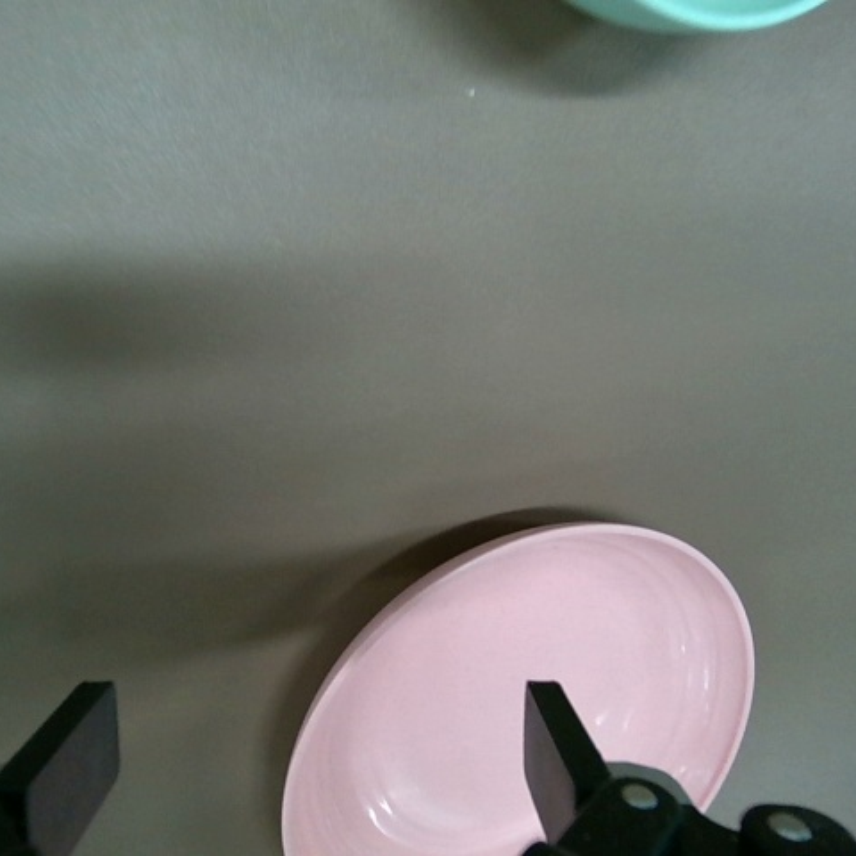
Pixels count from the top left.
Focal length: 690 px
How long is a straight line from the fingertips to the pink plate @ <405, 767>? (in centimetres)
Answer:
approx. 12.4 centimetres
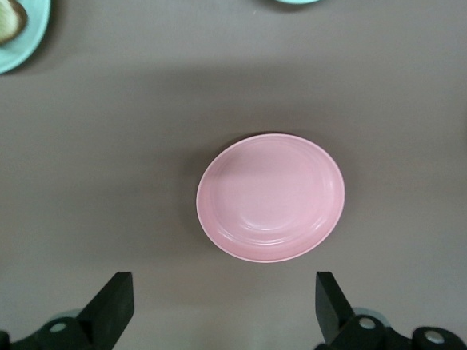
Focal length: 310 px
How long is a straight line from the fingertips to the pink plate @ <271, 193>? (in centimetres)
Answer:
approx. 27.4 centimetres
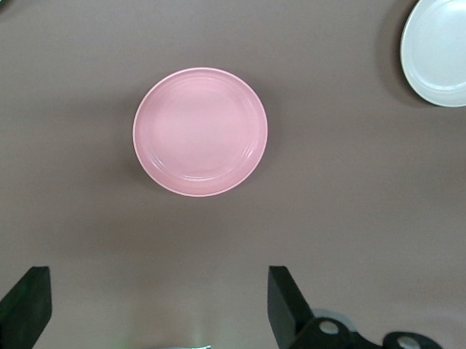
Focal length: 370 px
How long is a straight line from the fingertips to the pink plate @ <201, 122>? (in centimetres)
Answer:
approx. 40.7 centimetres
